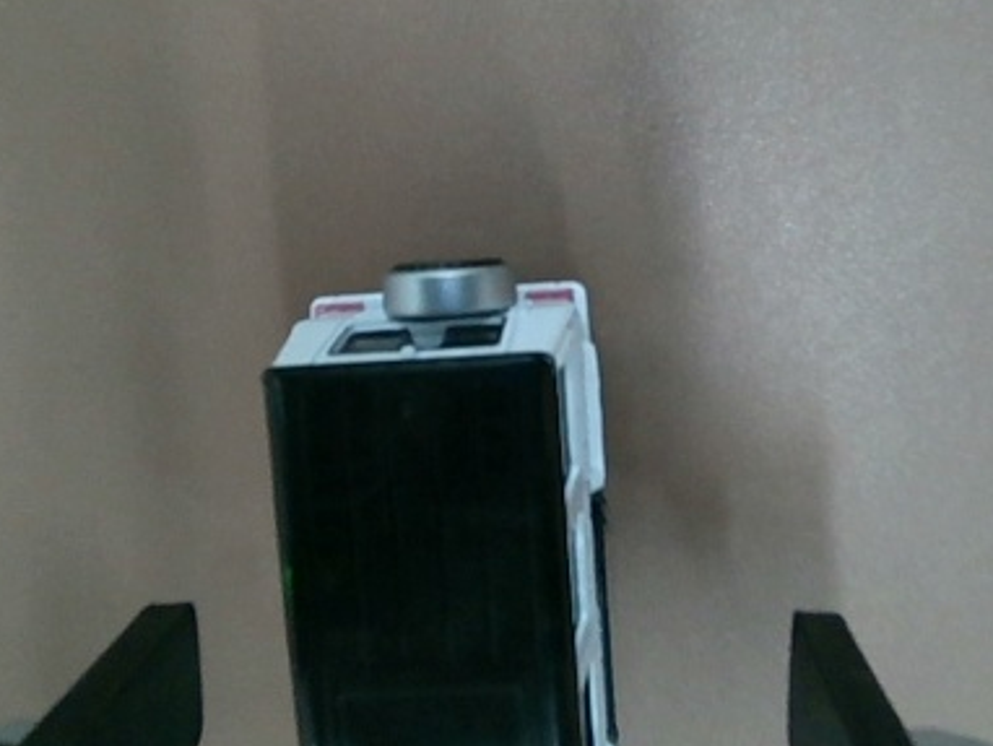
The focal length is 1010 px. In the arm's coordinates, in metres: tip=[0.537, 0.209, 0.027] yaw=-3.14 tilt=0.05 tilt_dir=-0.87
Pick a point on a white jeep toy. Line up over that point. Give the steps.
White jeep toy: at (440, 583)
Where the gripper would land: (504, 637)
Gap right in the image ≈ -0.007 m
Gap up in the image ≈ 0.019 m
Image right, in the arm's axes = (cos(yaw), sin(yaw)) = (cos(-3.14), sin(-3.14)) = (-1.000, -0.002)
Image up, in the arm's axes = (-sin(yaw), cos(yaw)) = (0.002, -1.000)
Move = gap right × image right + gap up × image up = -0.007 × (-1.000, -0.002) + 0.019 × (0.002, -1.000) = (0.007, -0.019) m
New position = tip + move = (0.537, 0.209) + (0.007, -0.019) = (0.544, 0.190) m
Length of the move = √(0.007² + (-0.019)²) = 0.02025 m
Lined up already (within 0.02 m)? 0.02025 ≥ 0.02, so no
